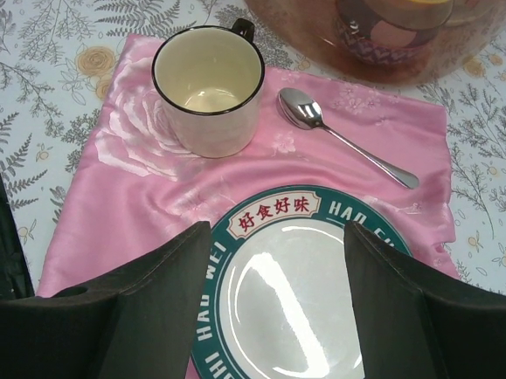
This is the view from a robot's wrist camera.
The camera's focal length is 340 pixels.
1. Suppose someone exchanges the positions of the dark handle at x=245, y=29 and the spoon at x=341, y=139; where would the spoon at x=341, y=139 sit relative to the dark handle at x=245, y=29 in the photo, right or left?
Left
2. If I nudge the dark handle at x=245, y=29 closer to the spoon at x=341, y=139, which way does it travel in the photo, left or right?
Right
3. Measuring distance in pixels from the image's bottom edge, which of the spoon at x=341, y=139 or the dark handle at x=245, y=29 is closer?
The spoon
